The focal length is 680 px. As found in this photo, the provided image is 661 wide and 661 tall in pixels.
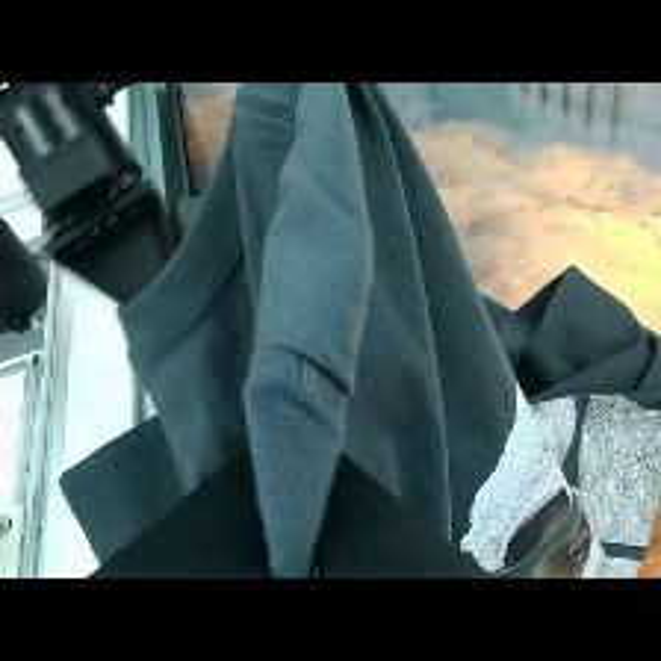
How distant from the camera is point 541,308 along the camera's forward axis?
0.469 metres

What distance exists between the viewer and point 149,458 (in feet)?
1.786

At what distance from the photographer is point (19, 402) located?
615 mm

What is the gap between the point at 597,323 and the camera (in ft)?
1.496

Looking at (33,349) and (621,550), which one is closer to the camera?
(621,550)

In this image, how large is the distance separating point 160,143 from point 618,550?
2.302 ft

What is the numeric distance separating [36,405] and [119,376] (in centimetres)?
7.9

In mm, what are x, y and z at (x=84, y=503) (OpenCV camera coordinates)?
(-159, 107, 531)

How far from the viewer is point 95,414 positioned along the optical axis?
58.2cm

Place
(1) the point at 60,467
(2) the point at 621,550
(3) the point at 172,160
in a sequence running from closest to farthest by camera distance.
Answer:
(2) the point at 621,550
(1) the point at 60,467
(3) the point at 172,160

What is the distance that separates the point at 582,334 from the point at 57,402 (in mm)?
433

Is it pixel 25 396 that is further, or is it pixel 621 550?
pixel 25 396

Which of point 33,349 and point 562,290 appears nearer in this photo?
point 562,290

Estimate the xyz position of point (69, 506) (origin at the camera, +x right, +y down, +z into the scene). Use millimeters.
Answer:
(-172, 110, 535)

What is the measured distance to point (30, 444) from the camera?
1.898 feet

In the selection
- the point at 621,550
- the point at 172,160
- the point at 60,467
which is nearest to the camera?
the point at 621,550

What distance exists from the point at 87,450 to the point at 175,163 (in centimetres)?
41.3

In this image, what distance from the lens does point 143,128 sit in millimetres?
897

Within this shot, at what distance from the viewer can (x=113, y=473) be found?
541mm

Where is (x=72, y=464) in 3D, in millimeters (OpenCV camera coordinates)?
(-177, 81, 557)

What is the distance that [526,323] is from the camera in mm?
483

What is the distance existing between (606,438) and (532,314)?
0.101m

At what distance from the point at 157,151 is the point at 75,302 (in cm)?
26.2
